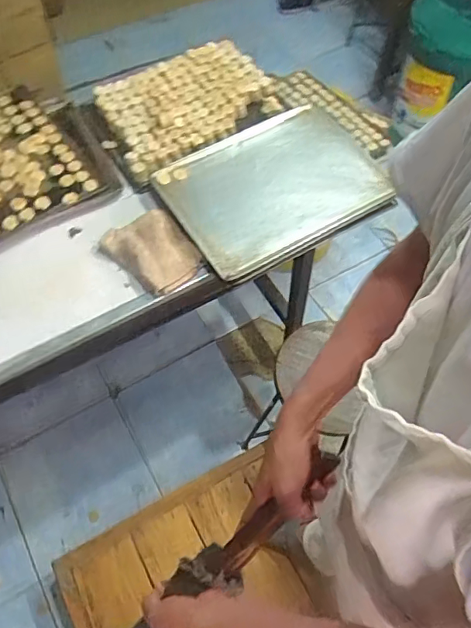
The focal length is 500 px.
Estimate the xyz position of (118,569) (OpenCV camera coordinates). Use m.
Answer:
(-0.308, 0.670, 1.325)

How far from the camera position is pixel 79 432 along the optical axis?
5.473ft

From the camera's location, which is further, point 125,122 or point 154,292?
point 125,122

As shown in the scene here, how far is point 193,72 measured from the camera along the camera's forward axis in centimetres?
133.5

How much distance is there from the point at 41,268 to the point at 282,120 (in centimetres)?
66.8

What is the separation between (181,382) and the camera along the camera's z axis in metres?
1.775

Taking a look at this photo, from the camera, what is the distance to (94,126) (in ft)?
4.088

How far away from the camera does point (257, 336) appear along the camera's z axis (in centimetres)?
188.0

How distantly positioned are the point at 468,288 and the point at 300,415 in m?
0.318

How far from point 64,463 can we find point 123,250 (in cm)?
87.9

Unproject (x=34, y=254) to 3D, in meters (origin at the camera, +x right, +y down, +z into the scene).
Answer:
(-0.432, -0.127, 1.084)

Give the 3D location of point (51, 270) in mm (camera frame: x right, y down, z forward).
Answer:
(-388, -91, 1064)

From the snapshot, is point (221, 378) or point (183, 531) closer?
point (183, 531)

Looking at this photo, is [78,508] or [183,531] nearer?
[183,531]

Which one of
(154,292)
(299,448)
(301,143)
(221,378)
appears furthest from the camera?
(221,378)

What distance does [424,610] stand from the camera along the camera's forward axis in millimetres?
399

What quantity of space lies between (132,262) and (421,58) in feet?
5.423

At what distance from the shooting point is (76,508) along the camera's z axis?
1561mm

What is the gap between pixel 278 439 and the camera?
581 millimetres

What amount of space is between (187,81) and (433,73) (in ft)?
3.897

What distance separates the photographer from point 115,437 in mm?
1683

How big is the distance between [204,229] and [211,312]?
0.787 meters

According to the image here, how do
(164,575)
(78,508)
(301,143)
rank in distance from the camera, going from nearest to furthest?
1. (301,143)
2. (164,575)
3. (78,508)
